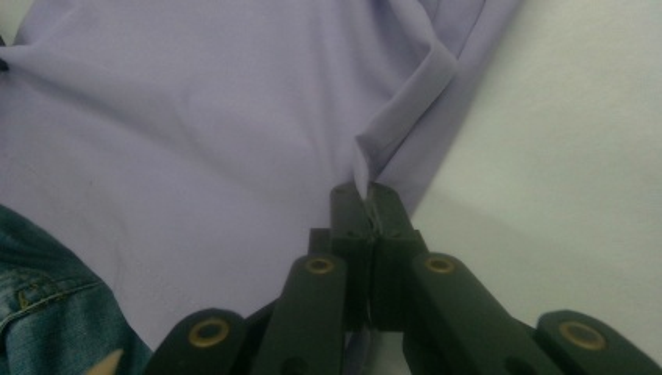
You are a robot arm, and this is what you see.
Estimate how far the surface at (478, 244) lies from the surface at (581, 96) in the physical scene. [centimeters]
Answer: Approximately 6.4 centimeters
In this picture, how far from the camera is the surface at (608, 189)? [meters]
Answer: Approximately 0.107 meters
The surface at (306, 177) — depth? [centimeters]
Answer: Approximately 10.6 centimeters
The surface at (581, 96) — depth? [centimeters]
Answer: Approximately 11.4 centimeters
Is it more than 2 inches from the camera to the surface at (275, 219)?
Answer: Yes
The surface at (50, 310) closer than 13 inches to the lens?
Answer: Yes
